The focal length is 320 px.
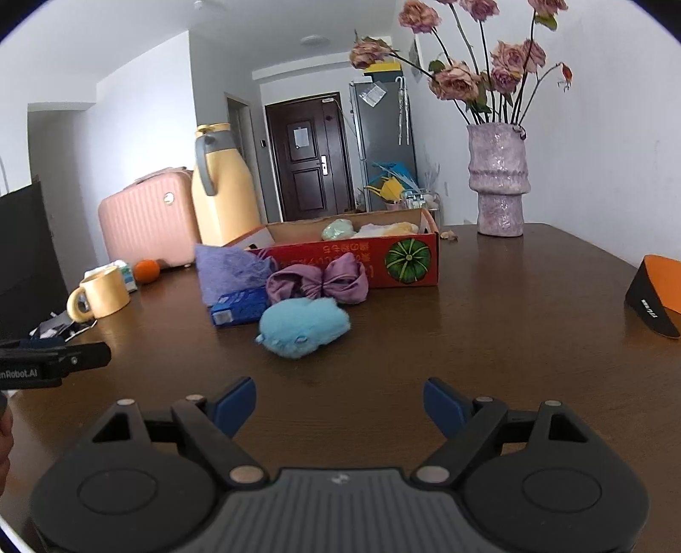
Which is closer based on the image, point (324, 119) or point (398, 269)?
point (398, 269)

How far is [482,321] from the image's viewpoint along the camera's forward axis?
0.307 metres

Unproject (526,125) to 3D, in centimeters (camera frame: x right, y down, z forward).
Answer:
(53.7, -52.3, 69.3)

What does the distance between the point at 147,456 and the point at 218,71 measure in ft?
13.176

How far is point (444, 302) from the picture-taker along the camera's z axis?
0.359 m

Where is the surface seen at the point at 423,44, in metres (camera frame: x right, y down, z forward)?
(0.546, -1.736, 1.522)

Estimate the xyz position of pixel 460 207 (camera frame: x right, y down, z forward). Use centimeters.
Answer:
(66.0, -54.4, 161.9)

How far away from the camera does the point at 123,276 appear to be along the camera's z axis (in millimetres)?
579

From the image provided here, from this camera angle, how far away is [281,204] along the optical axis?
4.873 metres

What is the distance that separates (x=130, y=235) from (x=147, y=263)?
12.1 cm

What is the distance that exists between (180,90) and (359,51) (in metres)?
2.892

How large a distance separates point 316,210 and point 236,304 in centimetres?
477.4

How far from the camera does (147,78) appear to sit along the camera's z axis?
213.5cm

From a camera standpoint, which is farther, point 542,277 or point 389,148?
point 389,148

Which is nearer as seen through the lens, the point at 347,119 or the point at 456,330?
the point at 456,330

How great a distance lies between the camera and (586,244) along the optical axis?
0.499m

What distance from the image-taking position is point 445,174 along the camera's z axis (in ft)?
5.997

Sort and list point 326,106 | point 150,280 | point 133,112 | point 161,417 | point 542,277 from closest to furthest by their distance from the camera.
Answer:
point 161,417, point 542,277, point 150,280, point 133,112, point 326,106

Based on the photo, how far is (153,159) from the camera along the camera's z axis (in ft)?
8.247

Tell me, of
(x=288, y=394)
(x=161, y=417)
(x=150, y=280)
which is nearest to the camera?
(x=161, y=417)

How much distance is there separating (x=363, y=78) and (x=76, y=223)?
3751 mm

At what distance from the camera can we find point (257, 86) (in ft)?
13.033

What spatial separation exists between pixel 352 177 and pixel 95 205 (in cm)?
366.7
